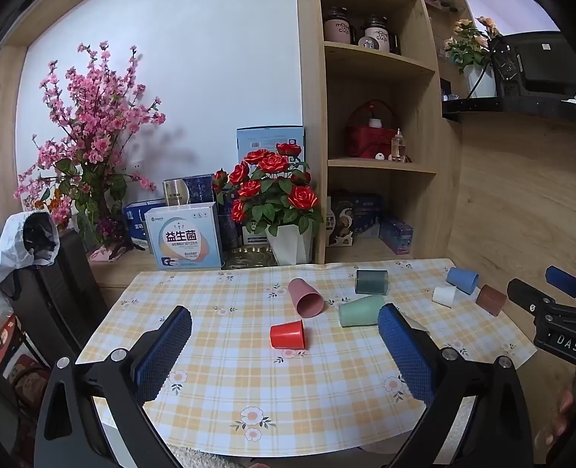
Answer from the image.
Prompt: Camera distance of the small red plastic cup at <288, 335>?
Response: 43.1 centimeters.

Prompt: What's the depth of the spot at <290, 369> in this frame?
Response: 40.2 centimeters.

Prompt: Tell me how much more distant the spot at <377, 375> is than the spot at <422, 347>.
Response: 30.0 centimeters.

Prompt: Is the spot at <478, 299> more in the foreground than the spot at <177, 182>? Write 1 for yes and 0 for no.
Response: 1

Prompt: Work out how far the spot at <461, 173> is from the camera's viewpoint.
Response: 66.7 centimeters.

